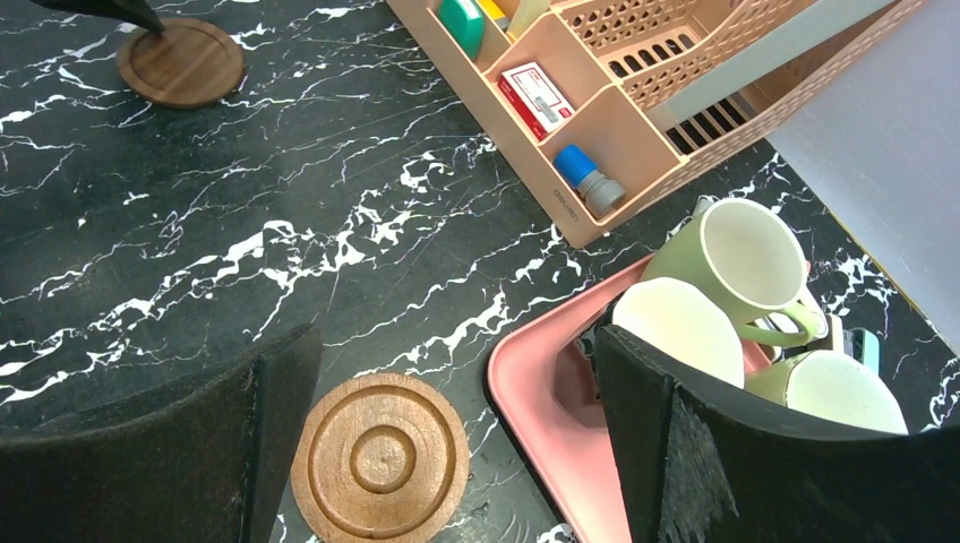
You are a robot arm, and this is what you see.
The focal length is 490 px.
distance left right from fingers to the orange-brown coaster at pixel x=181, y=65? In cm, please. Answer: left by 22.4 centimetres
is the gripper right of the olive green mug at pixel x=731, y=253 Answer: no
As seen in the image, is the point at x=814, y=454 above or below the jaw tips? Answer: below
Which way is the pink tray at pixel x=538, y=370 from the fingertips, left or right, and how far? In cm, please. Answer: right by 5.1 centimetres
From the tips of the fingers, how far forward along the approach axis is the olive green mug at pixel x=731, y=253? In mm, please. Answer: about 151 millimetres
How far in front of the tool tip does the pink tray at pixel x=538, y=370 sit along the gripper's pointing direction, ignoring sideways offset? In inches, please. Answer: about 3.8 inches
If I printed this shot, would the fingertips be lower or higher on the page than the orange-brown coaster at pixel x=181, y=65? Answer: lower
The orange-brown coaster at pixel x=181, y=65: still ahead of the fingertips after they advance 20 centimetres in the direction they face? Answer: yes
